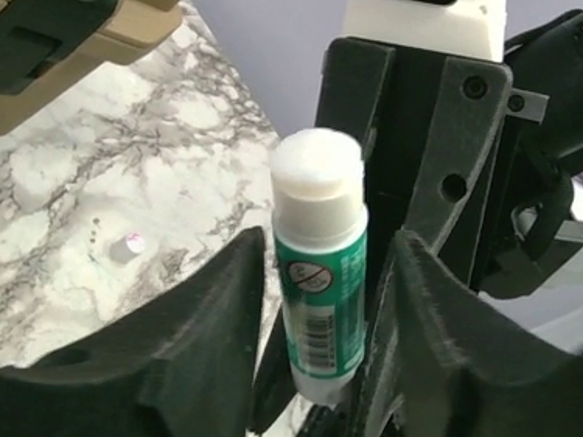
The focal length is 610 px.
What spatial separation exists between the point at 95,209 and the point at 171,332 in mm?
484

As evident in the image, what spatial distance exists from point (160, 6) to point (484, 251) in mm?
285

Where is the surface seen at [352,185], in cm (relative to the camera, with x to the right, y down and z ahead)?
(1.2, -0.6, 11.5)

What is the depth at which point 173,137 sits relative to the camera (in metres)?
0.675

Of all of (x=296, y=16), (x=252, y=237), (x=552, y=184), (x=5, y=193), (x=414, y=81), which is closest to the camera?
(x=252, y=237)

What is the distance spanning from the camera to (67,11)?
1.112ft

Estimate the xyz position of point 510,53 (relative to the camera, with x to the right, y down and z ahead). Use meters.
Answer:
(0.101, -0.076, 0.267)

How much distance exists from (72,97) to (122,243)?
157 millimetres

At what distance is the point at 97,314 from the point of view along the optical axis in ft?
1.646

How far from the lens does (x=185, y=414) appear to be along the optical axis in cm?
8.2

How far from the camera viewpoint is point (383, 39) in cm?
20.8

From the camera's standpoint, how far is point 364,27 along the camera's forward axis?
210 millimetres

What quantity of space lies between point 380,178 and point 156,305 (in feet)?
0.401

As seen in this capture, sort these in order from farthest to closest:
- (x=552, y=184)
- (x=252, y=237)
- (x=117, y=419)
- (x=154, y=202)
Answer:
(x=154, y=202)
(x=552, y=184)
(x=252, y=237)
(x=117, y=419)

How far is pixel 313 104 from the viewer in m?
0.856

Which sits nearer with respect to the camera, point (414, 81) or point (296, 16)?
point (414, 81)

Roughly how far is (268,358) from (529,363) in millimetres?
100

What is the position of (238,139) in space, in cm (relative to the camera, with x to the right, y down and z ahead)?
(-6.6, -10.1, 78.0)

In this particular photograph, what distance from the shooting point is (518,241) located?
30.3cm

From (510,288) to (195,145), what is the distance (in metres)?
0.459

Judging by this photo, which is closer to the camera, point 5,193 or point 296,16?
point 5,193

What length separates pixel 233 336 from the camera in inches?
4.40

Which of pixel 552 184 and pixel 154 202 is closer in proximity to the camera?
pixel 552 184
